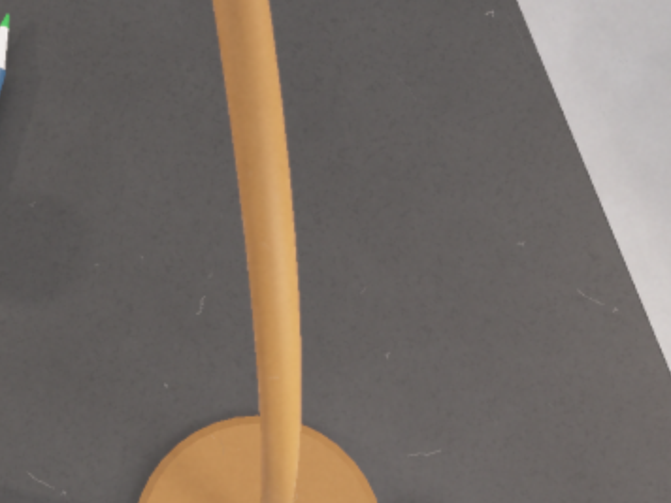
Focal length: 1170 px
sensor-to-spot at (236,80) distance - 25.3 centimeters
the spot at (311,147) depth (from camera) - 72.5 centimeters
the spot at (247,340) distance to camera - 69.3 centimeters
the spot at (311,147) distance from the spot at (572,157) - 15.7 centimeters
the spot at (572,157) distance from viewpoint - 74.0 centimeters
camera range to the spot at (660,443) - 70.4 centimeters
